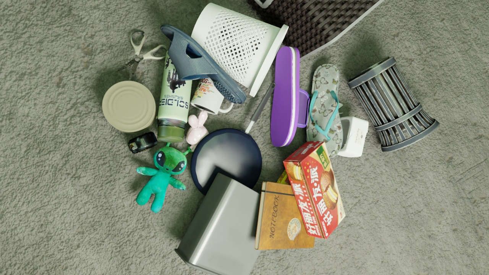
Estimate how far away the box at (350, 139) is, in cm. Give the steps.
Edges: (352, 116), (352, 157)
Real span across the view ≈ 11.6 cm
Span in pixels = 157 - 116 = 41 px
Focal length ≈ 350 px
Distance = focal length × real span / span in pixels = 350 × 11.6 / 41 = 99.0 cm
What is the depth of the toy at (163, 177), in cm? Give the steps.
Edges: (136, 200), (191, 151)
Real span across the view ≈ 19.1 cm
Span in pixels = √((191 - 136)² + (200 - 151)²) = 74 px
Distance = focal length × real span / span in pixels = 350 × 19.1 / 74 = 90.3 cm
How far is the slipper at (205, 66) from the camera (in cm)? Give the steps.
Edges: (161, 25), (240, 103)
Real span across the view ≈ 26.4 cm
Span in pixels = √((240 - 161)² + (103 - 25)²) = 111 px
Distance = focal length × real span / span in pixels = 350 × 26.4 / 111 = 83.2 cm
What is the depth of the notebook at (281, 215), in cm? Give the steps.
Edges: (283, 184), (283, 249)
Real span across the view ≈ 17.1 cm
Span in pixels = 249 - 184 = 65 px
Distance = focal length × real span / span in pixels = 350 × 17.1 / 65 = 92.1 cm
